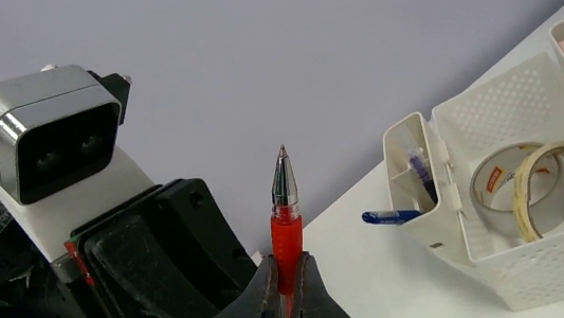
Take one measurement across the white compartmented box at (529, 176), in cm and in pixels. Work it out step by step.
Real size ≈ 22.4 cm
Endpoints: (503, 73), (561, 299)
Apparent size = √((561 - 503)² + (299 - 73)²) = 233 px
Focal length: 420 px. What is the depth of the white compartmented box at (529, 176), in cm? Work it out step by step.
Depth = focal length × real size / apparent size = 420 × 22.4 / 233 = 40.4 cm
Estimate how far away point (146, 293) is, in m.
0.159
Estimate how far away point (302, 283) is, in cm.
11.3
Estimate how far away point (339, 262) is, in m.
0.560
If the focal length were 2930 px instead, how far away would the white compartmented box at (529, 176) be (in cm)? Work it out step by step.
Depth = focal length × real size / apparent size = 2930 × 22.4 / 233 = 281.7 cm
